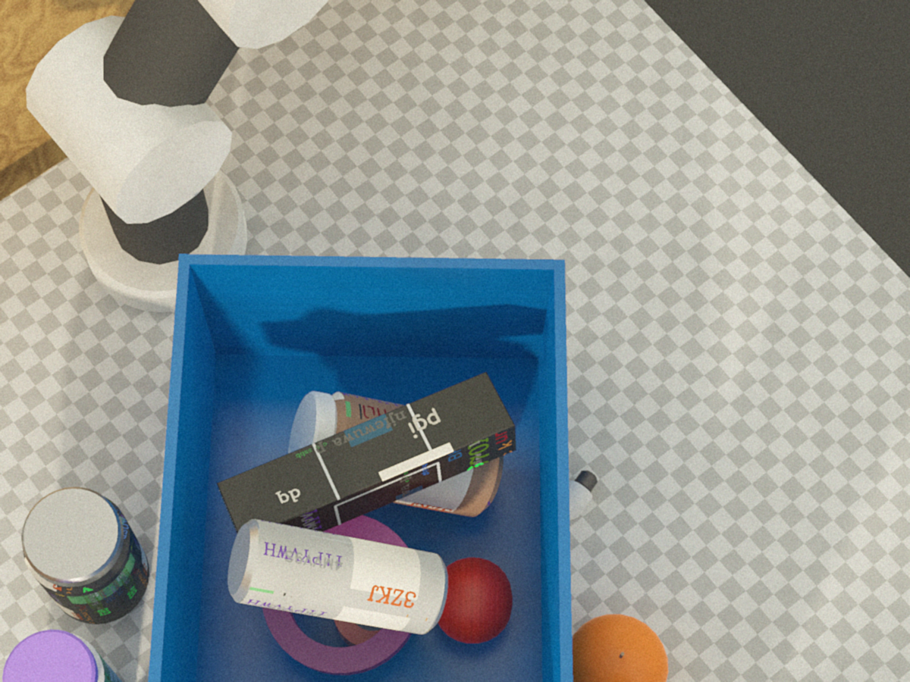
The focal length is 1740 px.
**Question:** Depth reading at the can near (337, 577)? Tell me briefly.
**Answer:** Roughly 108.9 centimetres.

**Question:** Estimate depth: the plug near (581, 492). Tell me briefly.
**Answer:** Somewhere near 126.6 centimetres.

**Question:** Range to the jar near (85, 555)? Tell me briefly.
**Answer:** Close to 114.1 centimetres.

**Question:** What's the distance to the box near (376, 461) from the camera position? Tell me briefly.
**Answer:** Close to 114.4 centimetres.

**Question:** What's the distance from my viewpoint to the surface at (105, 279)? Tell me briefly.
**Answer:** Maybe 131.0 centimetres.

